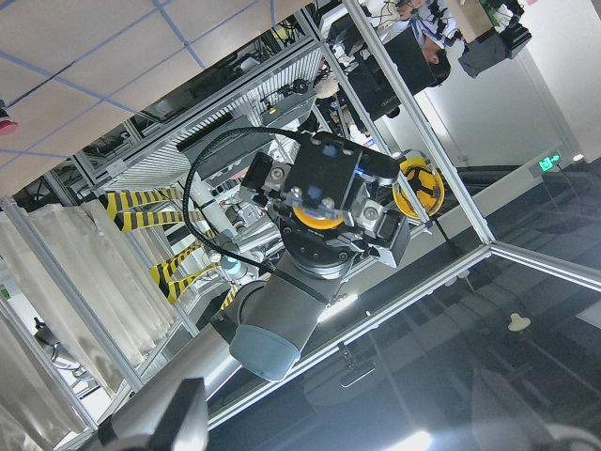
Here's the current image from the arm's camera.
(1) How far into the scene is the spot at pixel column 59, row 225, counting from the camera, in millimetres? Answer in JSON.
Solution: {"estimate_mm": 2602}
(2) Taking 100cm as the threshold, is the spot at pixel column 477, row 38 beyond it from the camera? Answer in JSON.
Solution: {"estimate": true}
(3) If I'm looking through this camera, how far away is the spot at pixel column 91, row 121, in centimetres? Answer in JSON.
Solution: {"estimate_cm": 113.6}
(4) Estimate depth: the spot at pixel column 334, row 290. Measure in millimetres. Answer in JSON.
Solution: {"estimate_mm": 501}
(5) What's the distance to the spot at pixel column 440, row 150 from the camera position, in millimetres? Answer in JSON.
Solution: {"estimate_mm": 1225}
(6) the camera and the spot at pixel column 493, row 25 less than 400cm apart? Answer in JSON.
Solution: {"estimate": true}
